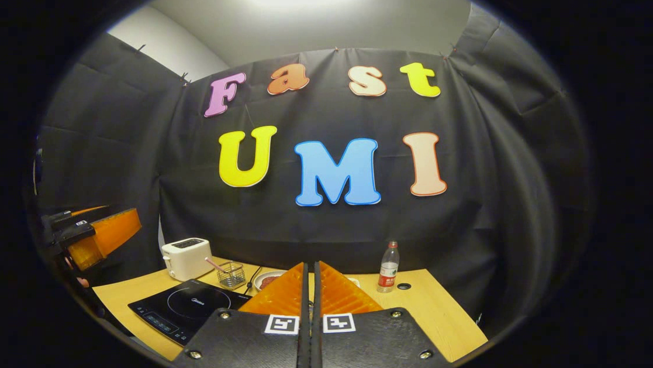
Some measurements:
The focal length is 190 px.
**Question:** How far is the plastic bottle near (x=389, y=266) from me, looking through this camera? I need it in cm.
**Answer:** 55.1 cm

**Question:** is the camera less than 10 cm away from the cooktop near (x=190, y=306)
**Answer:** Nope

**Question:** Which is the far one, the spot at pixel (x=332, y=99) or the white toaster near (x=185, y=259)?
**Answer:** The spot at pixel (x=332, y=99)

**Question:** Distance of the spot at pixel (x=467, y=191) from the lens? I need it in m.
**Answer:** 0.666 m

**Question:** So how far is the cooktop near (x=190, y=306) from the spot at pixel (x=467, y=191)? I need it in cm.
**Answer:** 111.3 cm

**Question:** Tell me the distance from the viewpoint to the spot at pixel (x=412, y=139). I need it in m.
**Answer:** 0.757 m

